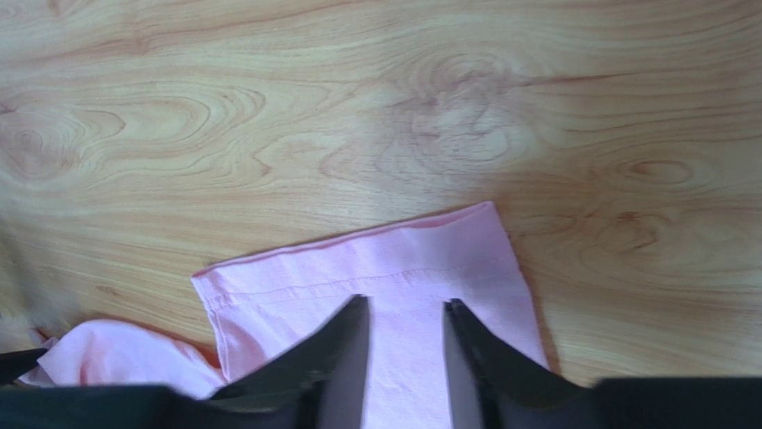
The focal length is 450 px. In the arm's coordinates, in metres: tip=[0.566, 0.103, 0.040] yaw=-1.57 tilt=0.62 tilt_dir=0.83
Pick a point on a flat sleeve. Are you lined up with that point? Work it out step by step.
Flat sleeve: at (406, 262)
Where the gripper would land if lowered straight down: (427, 277)
Error right in the image ≈ -0.009 m
Error up in the image ≈ 0.005 m
Image right, in the arm's axes = (cos(yaw), sin(yaw)) = (cos(-1.57), sin(-1.57)) = (0.001, -1.000)
Image up, in the arm's axes = (-sin(yaw), cos(yaw)) = (1.000, 0.001)
Move = error right × image right + error up × image up = -0.009 × (0.001, -1.000) + 0.005 × (1.000, 0.001) = (0.005, 0.009) m
Target = tip + move = (0.566, 0.103) + (0.005, 0.009) = (0.571, 0.112) m
Distance to move = √(0.005² + 0.009²) = 0.010 m
Lined up (within 0.02 m)? 0.010 < 0.02, so yes
